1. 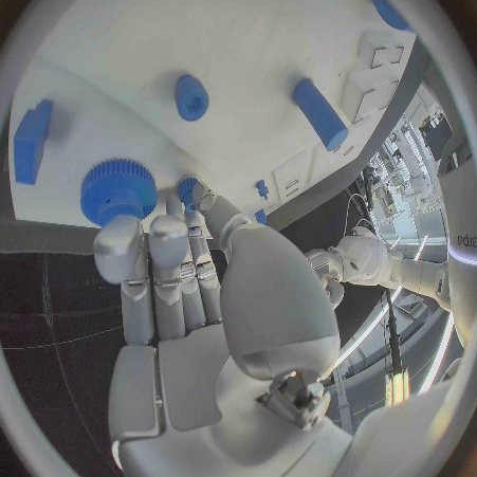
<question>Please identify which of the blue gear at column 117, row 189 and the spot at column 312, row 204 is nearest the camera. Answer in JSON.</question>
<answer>{"answer": "blue gear at column 117, row 189"}</answer>
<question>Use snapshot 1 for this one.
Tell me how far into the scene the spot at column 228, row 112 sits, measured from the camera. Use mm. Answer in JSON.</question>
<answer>{"answer_mm": 71}</answer>
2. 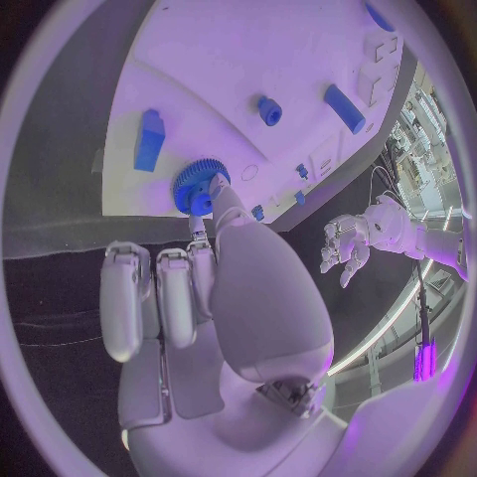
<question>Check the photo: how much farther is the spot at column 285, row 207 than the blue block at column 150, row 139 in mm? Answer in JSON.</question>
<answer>{"answer_mm": 299}</answer>
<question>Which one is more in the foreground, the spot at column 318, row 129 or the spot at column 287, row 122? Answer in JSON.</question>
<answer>{"answer": "spot at column 287, row 122"}</answer>
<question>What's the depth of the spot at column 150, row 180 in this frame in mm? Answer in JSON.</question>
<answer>{"answer_mm": 99}</answer>
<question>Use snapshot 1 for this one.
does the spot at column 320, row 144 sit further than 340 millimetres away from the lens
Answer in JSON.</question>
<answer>{"answer": false}</answer>
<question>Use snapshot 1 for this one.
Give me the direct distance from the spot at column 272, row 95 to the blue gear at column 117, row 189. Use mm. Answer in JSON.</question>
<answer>{"answer_mm": 110}</answer>
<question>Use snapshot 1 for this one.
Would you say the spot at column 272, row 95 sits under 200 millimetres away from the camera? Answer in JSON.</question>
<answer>{"answer": true}</answer>
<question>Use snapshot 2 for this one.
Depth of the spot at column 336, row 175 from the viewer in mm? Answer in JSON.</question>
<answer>{"answer_mm": 314}</answer>
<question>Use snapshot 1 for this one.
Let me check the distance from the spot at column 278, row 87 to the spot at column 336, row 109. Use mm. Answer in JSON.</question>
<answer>{"answer_mm": 91}</answer>
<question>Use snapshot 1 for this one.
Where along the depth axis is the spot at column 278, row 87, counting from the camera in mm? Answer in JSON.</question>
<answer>{"answer_mm": 66}</answer>
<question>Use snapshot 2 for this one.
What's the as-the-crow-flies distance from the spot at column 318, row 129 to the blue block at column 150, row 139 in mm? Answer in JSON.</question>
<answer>{"answer_mm": 181}</answer>
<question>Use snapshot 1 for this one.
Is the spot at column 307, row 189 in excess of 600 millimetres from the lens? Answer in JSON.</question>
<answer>{"answer": false}</answer>
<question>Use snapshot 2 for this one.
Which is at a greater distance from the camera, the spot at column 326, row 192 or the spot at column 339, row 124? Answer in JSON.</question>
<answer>{"answer": "spot at column 326, row 192"}</answer>
